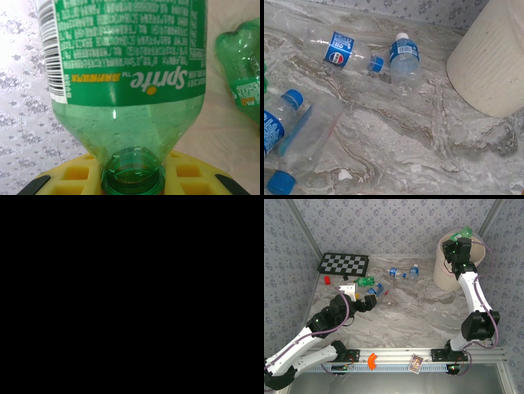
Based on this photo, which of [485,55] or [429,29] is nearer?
[485,55]

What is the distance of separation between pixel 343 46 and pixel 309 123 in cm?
18.3

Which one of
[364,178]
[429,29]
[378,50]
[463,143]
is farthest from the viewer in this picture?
[429,29]

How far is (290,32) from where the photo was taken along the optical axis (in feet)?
1.736

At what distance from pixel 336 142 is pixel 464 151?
265 millimetres

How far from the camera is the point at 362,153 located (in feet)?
1.425

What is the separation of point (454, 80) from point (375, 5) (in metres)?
0.293

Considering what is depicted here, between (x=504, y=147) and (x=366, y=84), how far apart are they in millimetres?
343

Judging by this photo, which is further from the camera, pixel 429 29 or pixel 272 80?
pixel 429 29

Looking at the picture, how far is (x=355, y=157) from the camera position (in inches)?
16.71

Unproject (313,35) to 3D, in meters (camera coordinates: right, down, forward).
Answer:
(-0.146, -0.112, 0.472)

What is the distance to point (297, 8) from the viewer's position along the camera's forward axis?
58.1cm

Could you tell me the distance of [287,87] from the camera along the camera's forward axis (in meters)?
0.449

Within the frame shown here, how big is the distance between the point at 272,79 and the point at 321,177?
0.192 m

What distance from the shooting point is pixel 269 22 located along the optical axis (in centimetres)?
51.9

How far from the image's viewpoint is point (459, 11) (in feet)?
2.733

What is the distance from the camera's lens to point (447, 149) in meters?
0.525

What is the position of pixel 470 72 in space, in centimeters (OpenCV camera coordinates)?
(17.2, -5.6, 60.6)

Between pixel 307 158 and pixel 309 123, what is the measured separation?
0.054m

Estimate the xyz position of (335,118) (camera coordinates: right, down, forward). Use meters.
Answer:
(-0.090, 0.033, 0.399)

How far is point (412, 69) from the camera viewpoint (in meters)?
0.536

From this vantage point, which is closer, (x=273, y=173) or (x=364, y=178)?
(x=273, y=173)

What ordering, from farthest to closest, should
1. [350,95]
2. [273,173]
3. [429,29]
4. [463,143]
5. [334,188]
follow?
[429,29] > [463,143] > [350,95] > [334,188] > [273,173]
